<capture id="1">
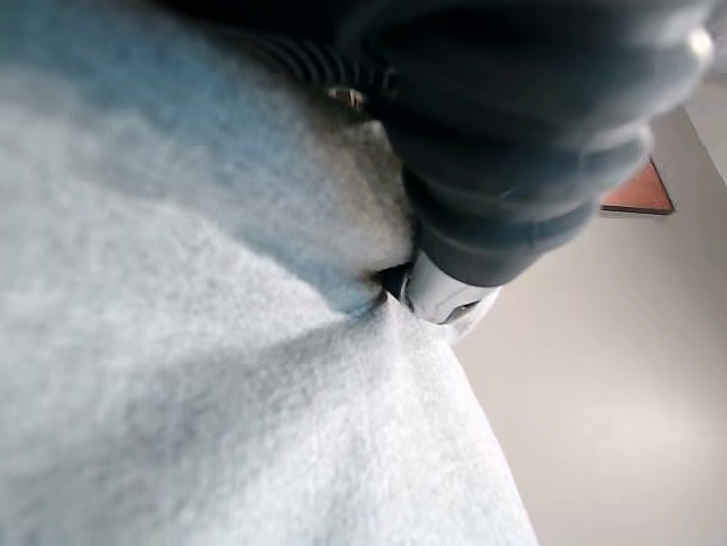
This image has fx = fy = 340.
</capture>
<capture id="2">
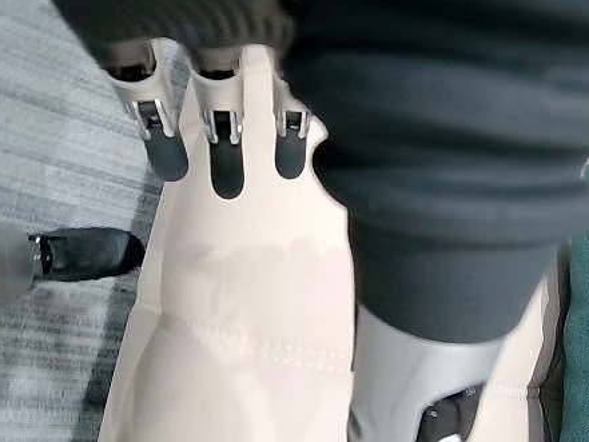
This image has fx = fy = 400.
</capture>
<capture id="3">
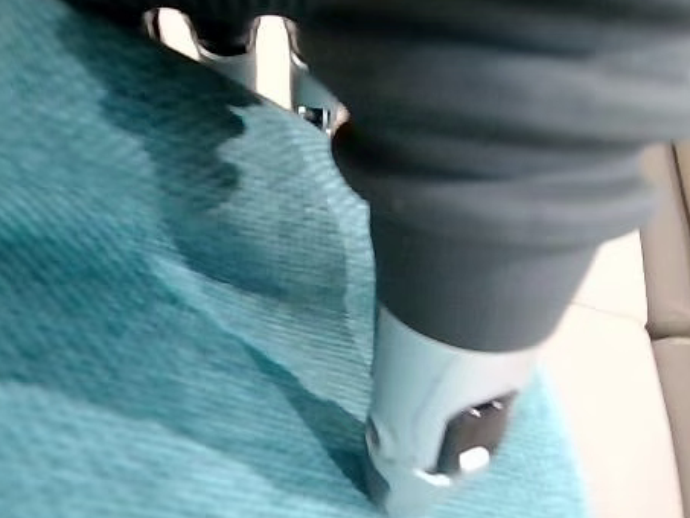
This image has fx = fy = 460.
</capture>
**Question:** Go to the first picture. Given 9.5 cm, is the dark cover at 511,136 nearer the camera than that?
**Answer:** Yes.

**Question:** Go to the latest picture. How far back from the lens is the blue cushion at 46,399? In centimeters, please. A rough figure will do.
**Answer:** Depth: 7 cm.

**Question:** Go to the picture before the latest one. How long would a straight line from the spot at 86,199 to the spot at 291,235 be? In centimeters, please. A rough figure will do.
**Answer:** ~47 cm

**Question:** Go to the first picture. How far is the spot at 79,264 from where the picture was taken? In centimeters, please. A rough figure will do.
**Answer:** Its depth is about 8 cm.

